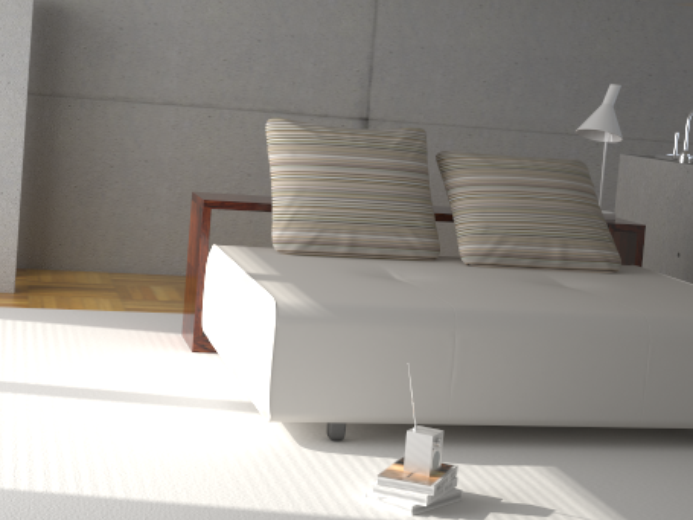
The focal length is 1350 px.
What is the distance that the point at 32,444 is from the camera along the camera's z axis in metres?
4.62

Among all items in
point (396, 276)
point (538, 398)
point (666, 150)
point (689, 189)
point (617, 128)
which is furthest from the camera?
point (666, 150)

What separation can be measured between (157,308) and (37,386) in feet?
6.57

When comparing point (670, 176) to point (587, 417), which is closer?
point (587, 417)

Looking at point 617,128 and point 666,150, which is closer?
point 617,128

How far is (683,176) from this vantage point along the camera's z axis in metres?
7.55

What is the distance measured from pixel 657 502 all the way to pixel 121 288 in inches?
166

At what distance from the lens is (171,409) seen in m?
5.24

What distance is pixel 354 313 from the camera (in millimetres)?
4840

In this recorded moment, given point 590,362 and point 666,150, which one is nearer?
point 590,362

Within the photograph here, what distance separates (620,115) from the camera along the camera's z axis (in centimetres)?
927

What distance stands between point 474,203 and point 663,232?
1914mm

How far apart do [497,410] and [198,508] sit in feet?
4.49

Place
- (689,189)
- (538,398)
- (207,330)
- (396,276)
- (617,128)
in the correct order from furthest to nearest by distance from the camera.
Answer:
(689,189) > (617,128) > (207,330) > (396,276) > (538,398)

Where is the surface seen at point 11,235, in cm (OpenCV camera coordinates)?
(-185, -14, 747)

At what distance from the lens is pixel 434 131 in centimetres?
896

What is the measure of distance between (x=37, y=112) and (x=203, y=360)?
112 inches

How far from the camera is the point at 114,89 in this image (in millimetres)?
8417

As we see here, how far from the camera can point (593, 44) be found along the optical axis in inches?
360

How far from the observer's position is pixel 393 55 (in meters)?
8.82

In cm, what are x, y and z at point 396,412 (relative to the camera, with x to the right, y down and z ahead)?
(18, 55, 491)

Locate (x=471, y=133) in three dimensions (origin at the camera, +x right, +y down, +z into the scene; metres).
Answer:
(0.84, -0.85, 9.02)

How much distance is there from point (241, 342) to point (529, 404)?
112 cm
